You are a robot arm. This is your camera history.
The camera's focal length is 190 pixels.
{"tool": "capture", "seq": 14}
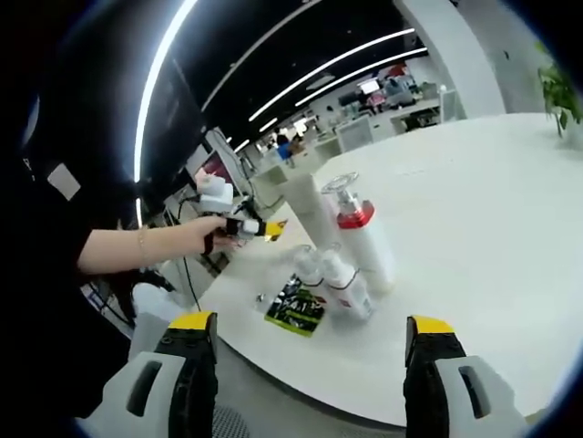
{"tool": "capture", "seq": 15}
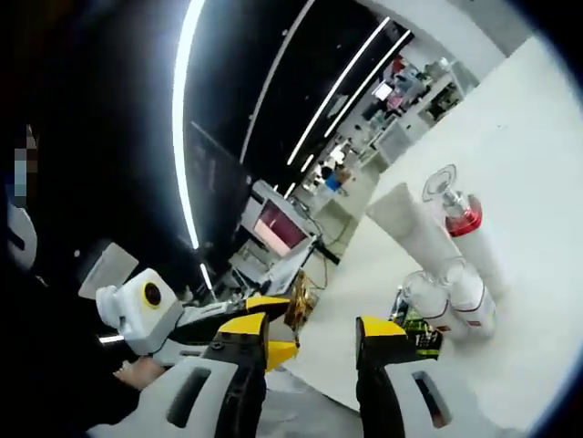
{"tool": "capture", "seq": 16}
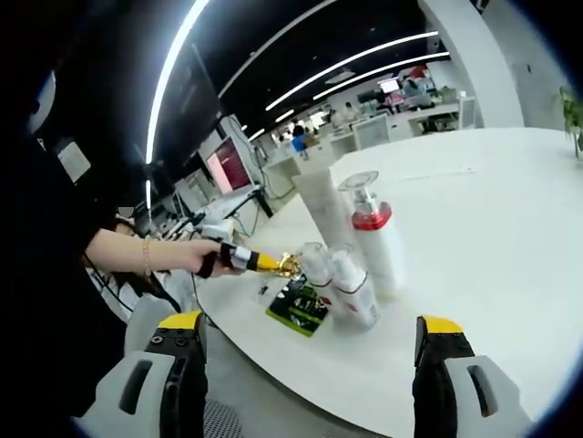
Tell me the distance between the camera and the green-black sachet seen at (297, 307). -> 11.7 inches
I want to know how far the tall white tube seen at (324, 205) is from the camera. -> 8.2 inches
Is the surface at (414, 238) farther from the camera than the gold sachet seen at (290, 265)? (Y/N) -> N
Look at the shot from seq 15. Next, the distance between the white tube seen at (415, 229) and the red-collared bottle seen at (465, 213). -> 2.0 inches
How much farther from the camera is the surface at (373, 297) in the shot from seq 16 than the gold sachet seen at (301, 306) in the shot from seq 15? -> 1.5 inches
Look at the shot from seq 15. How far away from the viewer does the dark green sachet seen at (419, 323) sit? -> 8.5 inches
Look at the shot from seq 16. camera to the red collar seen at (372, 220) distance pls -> 7.1 inches
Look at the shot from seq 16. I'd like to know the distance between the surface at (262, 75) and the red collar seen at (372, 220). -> 173.9 inches
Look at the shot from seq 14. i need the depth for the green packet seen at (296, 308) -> 11.9 inches
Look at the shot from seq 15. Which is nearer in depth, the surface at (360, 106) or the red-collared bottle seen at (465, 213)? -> the red-collared bottle seen at (465, 213)
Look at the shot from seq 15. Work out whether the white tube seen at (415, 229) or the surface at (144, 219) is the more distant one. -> the surface at (144, 219)
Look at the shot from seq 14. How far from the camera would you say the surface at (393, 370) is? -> 5.8 inches
